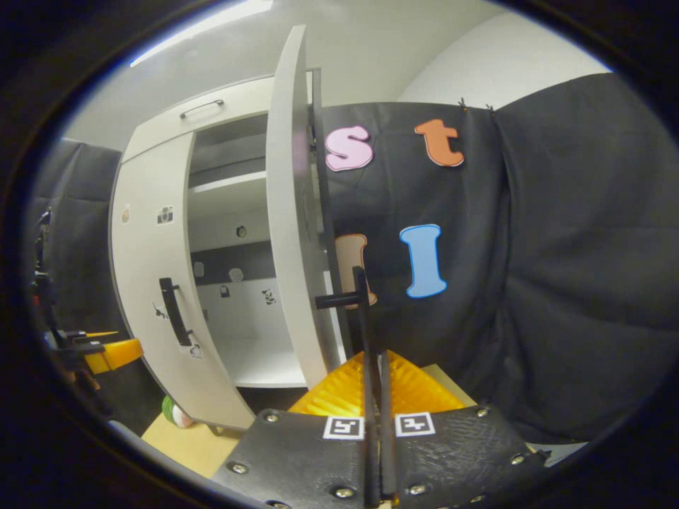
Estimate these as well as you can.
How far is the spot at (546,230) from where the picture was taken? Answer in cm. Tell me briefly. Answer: The spot at (546,230) lies at roughly 47.0 cm from the camera.
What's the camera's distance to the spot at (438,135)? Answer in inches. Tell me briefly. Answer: Relative to the camera, the spot at (438,135) sits at a depth of 24.8 in.
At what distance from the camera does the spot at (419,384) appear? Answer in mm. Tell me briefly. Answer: The distance from the camera to the spot at (419,384) is 90 mm.
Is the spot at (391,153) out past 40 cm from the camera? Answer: Yep.
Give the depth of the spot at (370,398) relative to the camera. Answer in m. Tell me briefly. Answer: The spot at (370,398) lies at roughly 0.083 m from the camera.
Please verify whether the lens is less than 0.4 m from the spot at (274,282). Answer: Nope.
